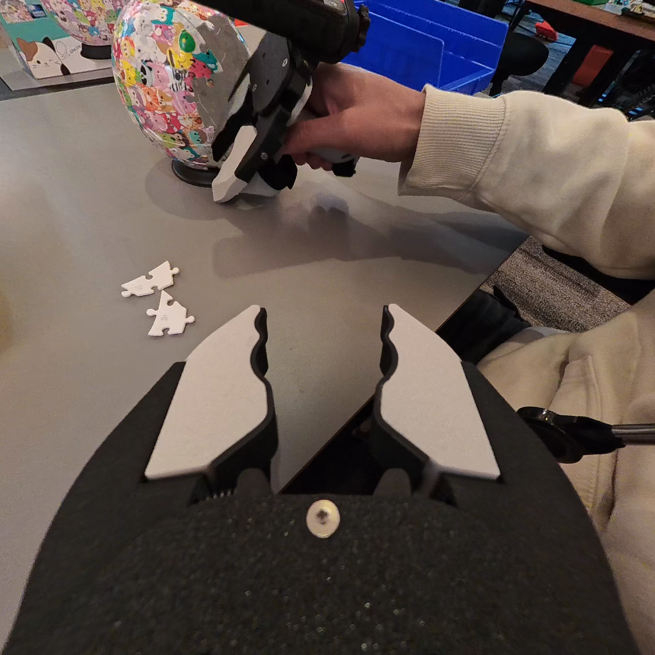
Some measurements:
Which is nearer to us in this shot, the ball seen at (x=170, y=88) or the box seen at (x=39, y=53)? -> The ball
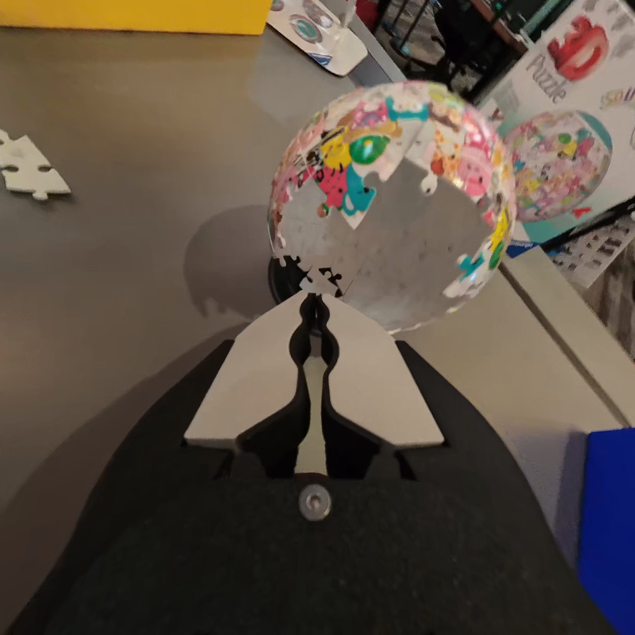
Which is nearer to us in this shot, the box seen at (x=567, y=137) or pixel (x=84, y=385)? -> Pixel (x=84, y=385)
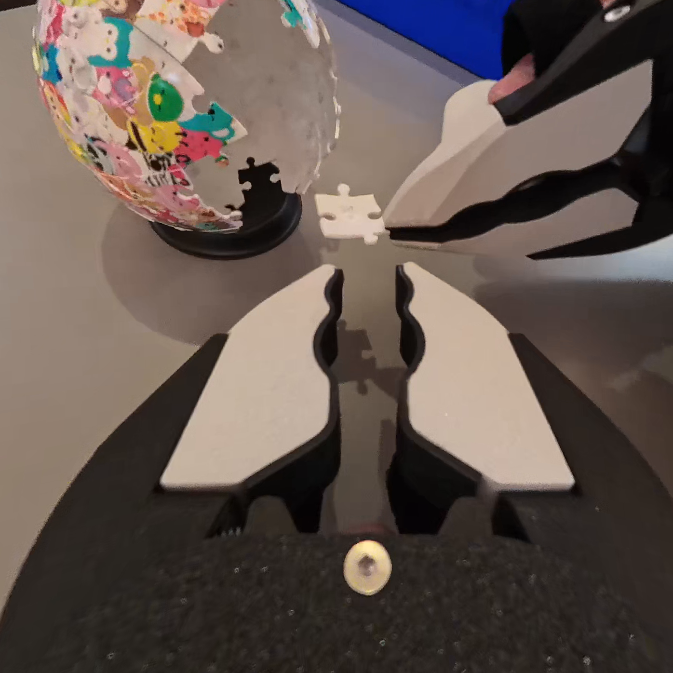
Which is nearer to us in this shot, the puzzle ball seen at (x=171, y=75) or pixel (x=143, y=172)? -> The puzzle ball seen at (x=171, y=75)
